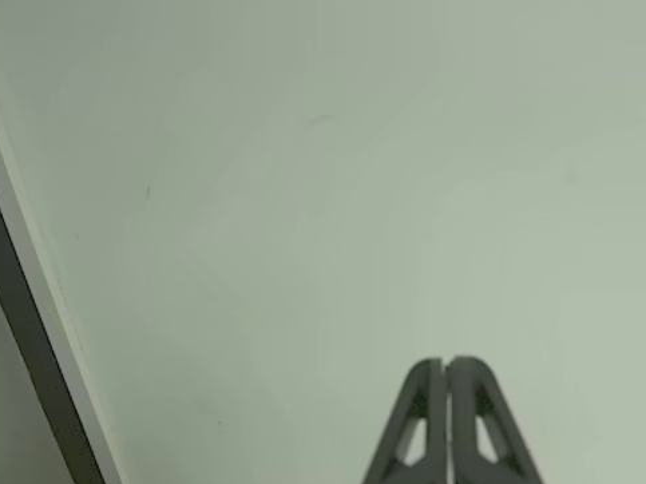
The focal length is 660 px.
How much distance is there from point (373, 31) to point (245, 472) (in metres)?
0.581

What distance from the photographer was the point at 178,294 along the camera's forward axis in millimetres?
760

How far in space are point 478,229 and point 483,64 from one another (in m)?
0.160

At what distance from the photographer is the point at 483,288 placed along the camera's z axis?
68.7cm

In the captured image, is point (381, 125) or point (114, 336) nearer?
point (381, 125)

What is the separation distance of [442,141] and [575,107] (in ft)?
0.417

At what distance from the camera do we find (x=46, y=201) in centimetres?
73.6

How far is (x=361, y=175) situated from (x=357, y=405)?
0.292 m

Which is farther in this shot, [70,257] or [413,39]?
[70,257]

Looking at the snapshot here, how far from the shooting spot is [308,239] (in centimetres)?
70.0

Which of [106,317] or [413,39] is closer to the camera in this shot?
[413,39]

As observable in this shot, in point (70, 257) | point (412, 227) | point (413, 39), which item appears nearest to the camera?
point (413, 39)

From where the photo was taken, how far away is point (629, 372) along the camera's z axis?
702mm

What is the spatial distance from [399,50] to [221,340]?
1.253 ft

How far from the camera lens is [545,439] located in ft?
2.501

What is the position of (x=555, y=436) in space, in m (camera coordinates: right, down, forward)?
(0.286, 0.240, 0.758)

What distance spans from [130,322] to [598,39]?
57.9cm

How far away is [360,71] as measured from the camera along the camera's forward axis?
0.616 metres

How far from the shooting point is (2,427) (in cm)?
79.2

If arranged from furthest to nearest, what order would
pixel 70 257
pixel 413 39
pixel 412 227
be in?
pixel 70 257 → pixel 412 227 → pixel 413 39

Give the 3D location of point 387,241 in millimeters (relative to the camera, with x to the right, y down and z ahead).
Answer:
(67, -1, 683)

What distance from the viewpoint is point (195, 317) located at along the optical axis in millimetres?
769

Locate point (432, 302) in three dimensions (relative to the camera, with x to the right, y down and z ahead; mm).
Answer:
(119, 66, 705)
